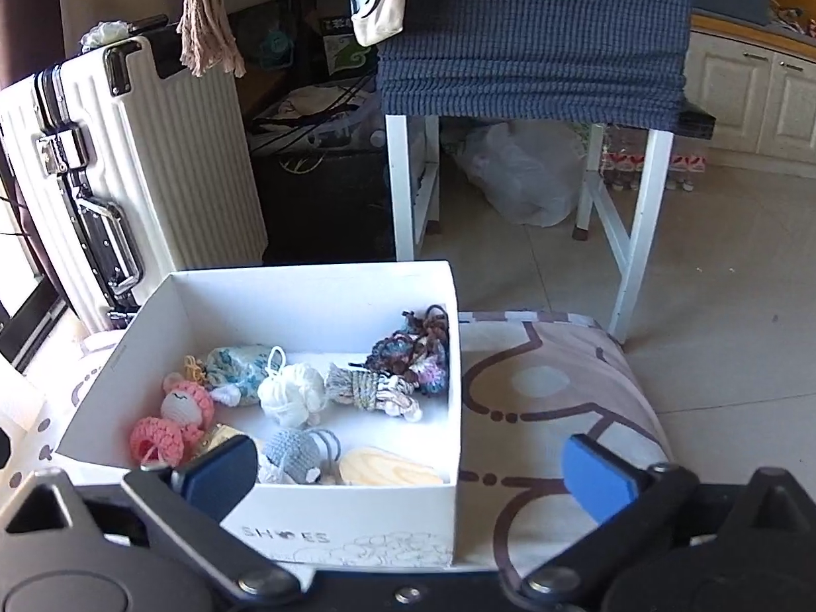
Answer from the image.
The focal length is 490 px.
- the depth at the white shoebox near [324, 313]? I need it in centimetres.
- 49.9cm
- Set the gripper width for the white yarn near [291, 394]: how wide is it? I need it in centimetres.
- 5.8cm
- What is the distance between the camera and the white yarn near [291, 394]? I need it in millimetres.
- 419mm
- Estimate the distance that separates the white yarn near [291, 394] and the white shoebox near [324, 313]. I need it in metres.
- 0.109m
